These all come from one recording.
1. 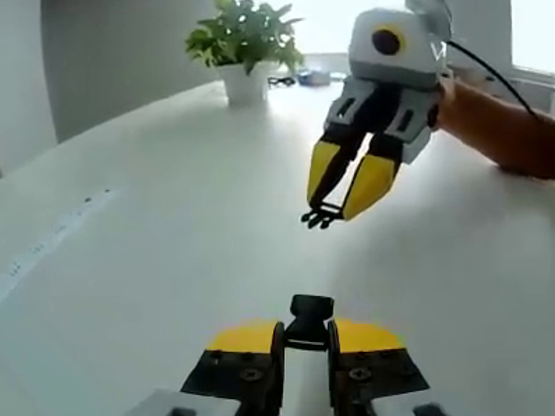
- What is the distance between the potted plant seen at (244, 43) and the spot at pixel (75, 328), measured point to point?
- 31.0 inches.
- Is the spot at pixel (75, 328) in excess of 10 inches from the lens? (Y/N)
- N.
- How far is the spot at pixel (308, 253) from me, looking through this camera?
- 9.4 inches.
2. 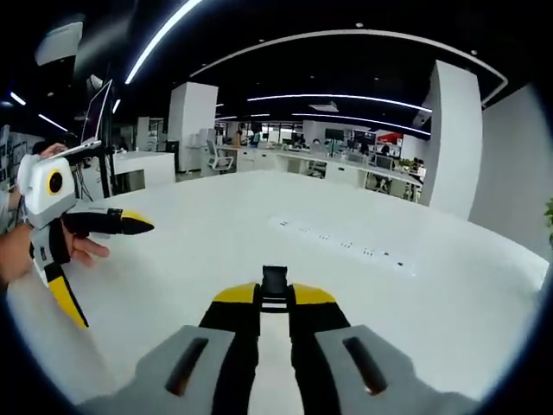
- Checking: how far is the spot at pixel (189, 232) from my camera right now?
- 11.4 inches.
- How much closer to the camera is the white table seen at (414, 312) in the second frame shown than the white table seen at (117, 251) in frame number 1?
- 4.7 inches.
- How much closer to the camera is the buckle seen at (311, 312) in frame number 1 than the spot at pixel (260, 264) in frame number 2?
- 4.0 inches.
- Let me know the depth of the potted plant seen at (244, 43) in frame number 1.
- 29.0 inches.
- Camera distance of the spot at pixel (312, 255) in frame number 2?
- 10.3 inches.
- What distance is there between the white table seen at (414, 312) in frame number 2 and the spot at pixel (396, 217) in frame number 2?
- 14.2 inches.
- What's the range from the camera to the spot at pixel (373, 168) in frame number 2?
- 88.6 inches.
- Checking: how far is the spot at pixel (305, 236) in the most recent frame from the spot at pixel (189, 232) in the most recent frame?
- 8.0 inches.
